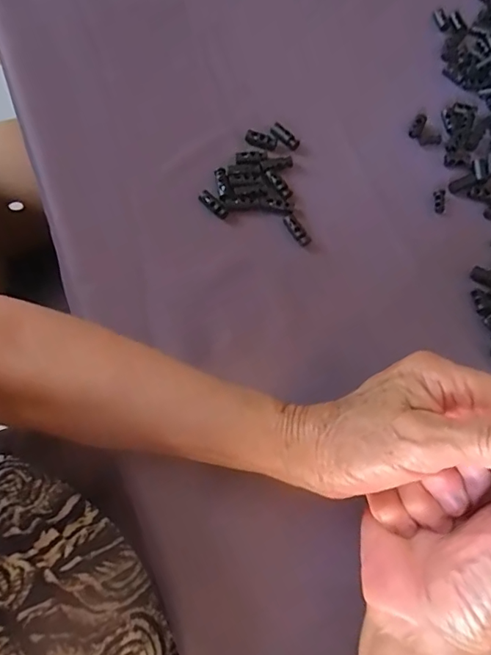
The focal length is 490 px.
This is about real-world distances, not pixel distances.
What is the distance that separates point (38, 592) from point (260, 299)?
216 millimetres

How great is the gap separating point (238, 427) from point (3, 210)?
0.69m

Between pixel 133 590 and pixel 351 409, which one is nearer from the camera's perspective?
pixel 351 409

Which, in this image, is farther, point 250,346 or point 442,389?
point 250,346

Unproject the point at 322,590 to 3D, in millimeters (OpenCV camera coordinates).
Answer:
(42, 144, 271)

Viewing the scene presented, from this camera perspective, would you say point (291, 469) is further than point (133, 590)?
No

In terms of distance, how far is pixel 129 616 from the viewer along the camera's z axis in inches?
11.31

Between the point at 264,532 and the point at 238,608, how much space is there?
0.04 m

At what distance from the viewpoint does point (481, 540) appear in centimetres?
21.7

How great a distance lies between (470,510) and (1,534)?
10.10 inches

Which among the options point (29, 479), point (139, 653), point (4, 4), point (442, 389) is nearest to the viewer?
point (442, 389)

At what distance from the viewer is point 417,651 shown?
0.22m

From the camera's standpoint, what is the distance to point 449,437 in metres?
0.21

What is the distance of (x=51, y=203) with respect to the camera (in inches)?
14.78

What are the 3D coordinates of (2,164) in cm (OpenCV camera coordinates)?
(-34.7, -23.4, 70.6)

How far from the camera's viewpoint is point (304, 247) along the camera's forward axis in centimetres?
35.2

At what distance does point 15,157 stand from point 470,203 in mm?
614

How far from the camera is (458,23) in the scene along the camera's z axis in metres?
0.43

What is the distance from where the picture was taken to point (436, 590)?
220 mm

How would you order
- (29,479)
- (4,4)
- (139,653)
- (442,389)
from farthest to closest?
(4,4) > (29,479) > (139,653) > (442,389)

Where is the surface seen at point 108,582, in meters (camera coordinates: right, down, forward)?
(-0.082, 0.153, 0.296)

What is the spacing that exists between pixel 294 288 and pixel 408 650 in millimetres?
211

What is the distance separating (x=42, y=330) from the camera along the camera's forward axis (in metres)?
0.27
